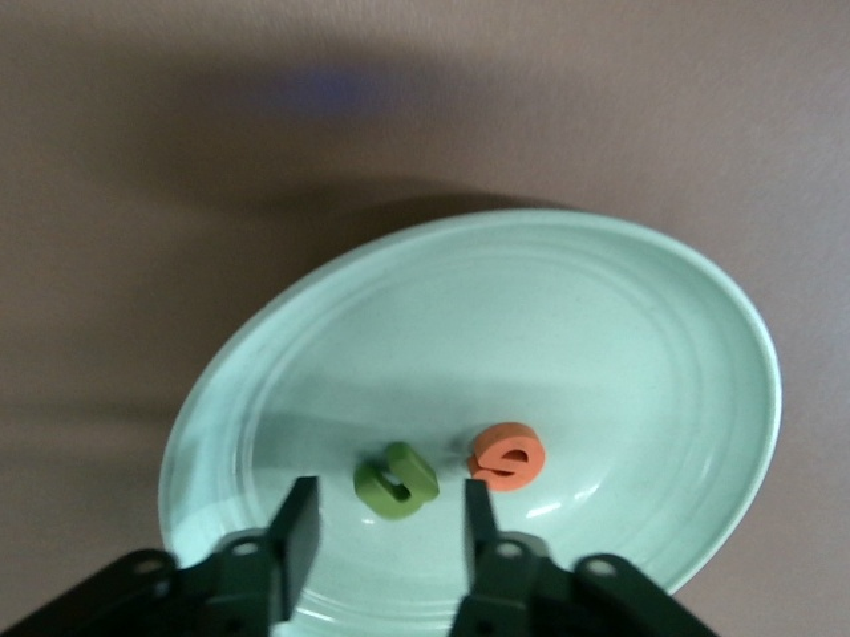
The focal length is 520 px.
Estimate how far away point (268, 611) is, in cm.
9.1
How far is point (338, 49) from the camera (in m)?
0.124
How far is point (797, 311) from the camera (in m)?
0.183
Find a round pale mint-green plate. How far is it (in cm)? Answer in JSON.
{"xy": [579, 325], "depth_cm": 16.6}
